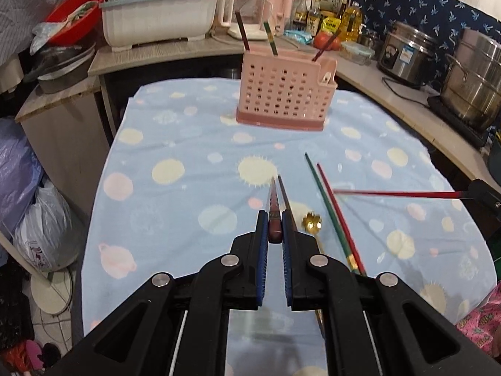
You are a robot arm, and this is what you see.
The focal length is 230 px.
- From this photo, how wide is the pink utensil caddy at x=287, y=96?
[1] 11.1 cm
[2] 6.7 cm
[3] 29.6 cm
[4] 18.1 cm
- [4] 18.1 cm
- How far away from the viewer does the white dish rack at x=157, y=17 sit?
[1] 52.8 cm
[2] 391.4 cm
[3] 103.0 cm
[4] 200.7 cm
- [1] 52.8 cm
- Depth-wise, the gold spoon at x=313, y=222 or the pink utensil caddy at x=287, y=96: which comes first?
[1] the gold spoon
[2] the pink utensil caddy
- [1] the gold spoon
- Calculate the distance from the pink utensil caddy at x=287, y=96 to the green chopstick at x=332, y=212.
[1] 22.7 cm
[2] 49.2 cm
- [1] 22.7 cm
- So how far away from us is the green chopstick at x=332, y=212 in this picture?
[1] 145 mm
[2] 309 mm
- [2] 309 mm
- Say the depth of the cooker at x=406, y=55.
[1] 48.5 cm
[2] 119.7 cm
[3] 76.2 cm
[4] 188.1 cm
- [3] 76.2 cm
